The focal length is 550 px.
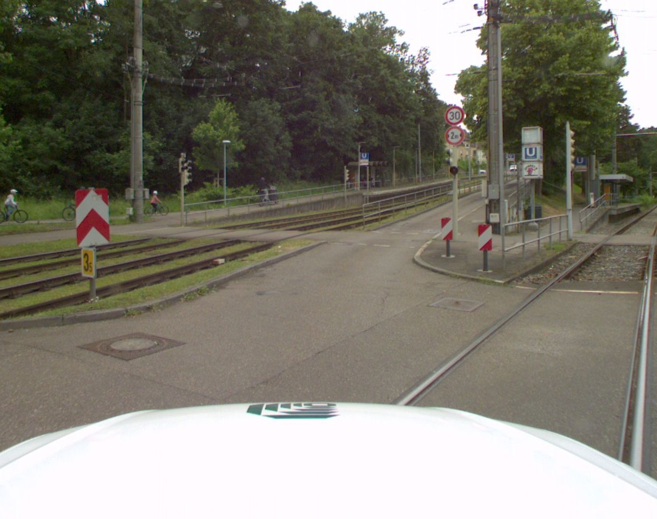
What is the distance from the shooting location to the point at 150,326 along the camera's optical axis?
21.0ft

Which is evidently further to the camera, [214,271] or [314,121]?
[314,121]

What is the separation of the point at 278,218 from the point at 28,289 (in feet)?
71.7

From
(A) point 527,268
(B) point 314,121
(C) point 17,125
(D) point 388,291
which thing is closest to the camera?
(D) point 388,291

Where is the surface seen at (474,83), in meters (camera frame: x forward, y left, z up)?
(35.19, -9.33, 11.30)

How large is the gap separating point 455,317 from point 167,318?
3611mm

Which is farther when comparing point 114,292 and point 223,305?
point 114,292

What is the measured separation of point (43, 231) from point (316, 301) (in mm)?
16746

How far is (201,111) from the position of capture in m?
37.6

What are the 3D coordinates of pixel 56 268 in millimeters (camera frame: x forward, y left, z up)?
(12335, 6394, -216)

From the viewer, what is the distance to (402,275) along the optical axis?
10.7 meters

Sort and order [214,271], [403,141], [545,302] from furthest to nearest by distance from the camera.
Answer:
[403,141] → [214,271] → [545,302]

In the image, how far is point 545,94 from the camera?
100ft

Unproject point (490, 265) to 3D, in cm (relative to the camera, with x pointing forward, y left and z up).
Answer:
(1131, -317, -7)

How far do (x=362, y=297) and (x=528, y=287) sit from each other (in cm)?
305

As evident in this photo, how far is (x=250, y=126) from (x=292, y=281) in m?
32.0

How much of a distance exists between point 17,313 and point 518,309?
6915mm

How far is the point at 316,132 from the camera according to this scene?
1772 inches

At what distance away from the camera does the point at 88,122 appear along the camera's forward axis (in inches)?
1411

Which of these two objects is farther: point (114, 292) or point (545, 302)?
point (114, 292)

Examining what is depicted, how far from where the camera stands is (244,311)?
7255 millimetres

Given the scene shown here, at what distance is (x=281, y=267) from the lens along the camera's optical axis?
11.6m

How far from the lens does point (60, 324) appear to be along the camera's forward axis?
6.42 meters
